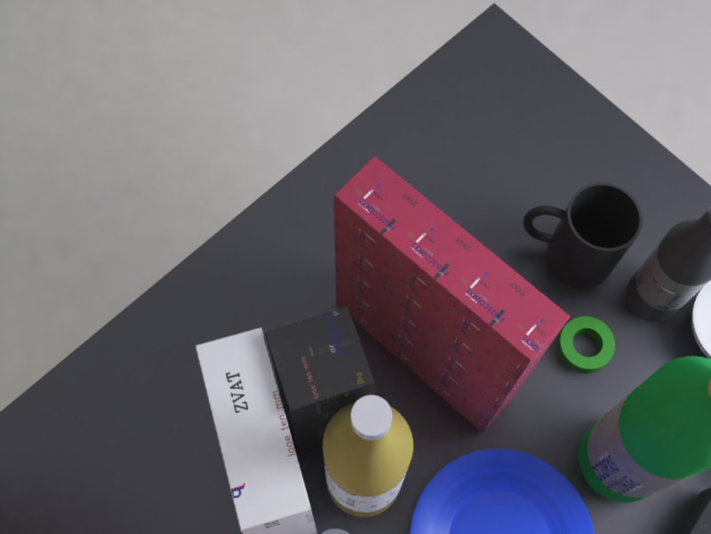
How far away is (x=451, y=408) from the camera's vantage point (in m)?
1.008

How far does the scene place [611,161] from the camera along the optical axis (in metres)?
1.114

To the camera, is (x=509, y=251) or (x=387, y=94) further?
(x=387, y=94)

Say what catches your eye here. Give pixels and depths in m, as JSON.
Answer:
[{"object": "bottle", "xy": [366, 456], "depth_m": 0.757}]

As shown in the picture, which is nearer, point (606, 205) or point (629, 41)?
point (606, 205)

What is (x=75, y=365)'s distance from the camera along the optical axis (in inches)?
40.16

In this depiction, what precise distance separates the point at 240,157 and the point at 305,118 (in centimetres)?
16.4

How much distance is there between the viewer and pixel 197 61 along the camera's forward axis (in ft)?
6.956

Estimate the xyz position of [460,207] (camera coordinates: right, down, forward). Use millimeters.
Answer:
(119, -67, 1091)

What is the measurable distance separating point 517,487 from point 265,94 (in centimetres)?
131.8

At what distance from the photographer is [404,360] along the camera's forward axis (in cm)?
101.2

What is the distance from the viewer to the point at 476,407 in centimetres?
94.3

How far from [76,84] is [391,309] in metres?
1.419

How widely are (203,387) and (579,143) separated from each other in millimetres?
511

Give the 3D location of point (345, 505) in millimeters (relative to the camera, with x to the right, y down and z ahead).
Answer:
(-10, 227, 917)

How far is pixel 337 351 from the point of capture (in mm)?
809

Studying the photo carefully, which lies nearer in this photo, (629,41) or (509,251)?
(509,251)

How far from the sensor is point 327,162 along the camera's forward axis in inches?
43.68
